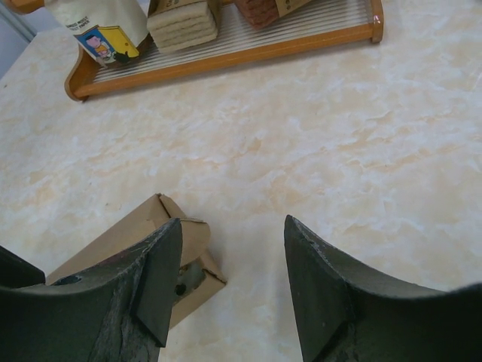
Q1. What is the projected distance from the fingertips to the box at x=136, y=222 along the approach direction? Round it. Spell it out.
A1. Two inches.

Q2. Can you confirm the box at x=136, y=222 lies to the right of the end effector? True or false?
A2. False.

